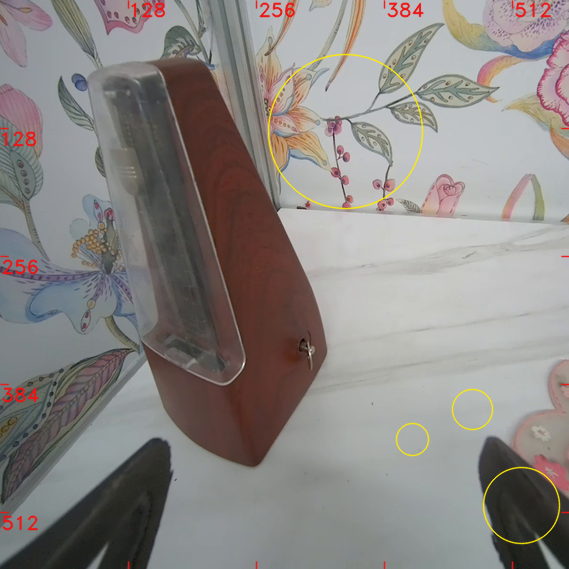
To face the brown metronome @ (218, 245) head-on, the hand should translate 4.9 cm to the left and 3.1 cm up.
